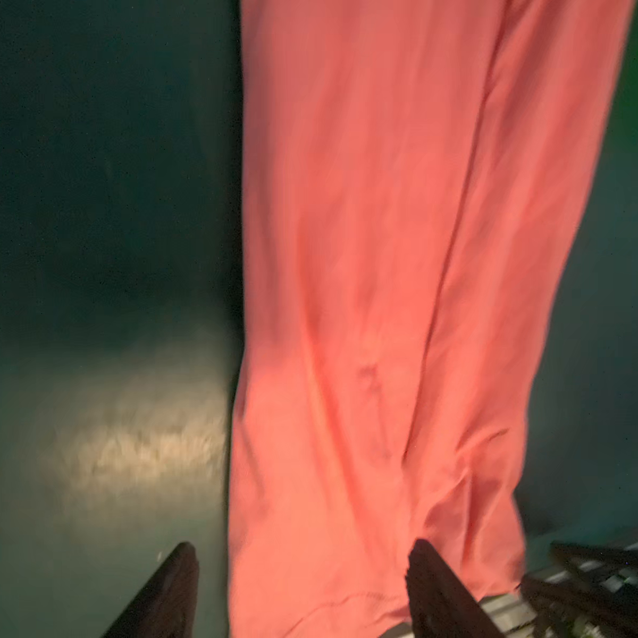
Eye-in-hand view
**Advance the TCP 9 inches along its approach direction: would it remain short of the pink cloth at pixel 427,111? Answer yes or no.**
no

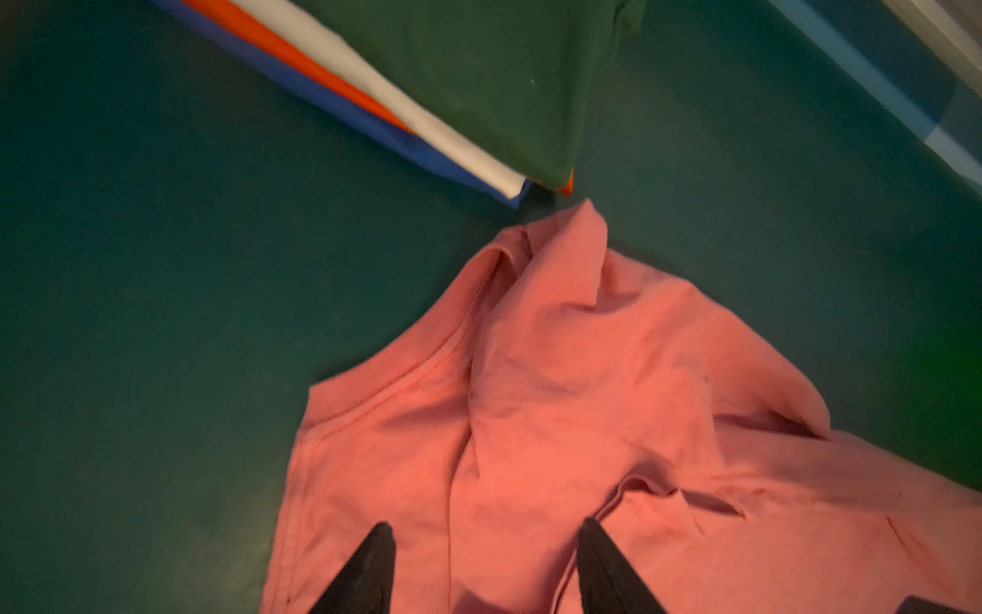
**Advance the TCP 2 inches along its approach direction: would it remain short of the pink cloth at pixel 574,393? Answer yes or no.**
yes

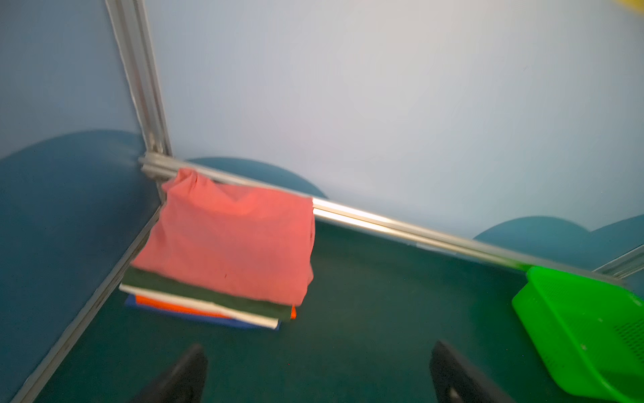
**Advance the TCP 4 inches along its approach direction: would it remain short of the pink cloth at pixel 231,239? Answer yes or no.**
yes

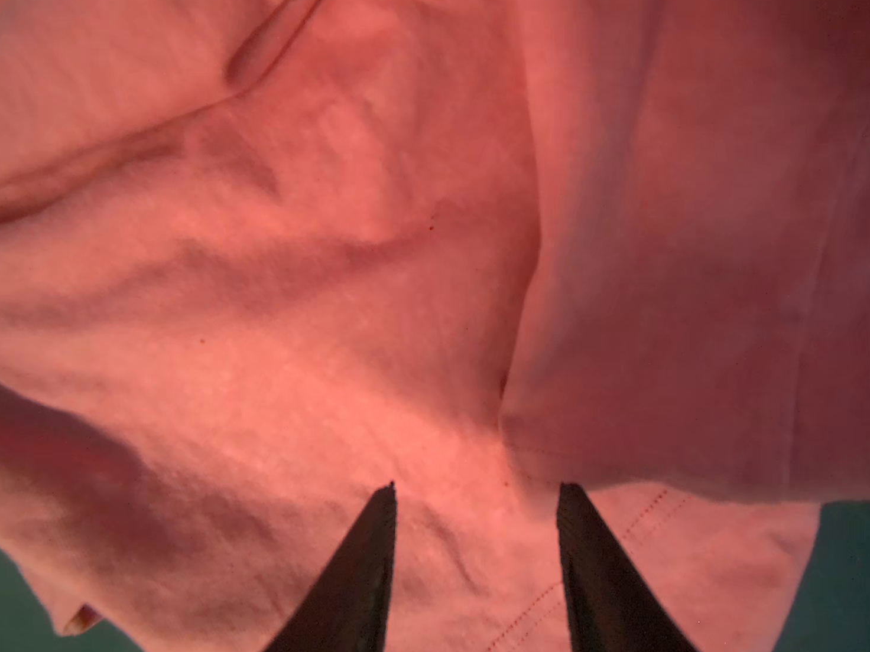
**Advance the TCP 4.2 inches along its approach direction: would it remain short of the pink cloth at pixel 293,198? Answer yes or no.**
no

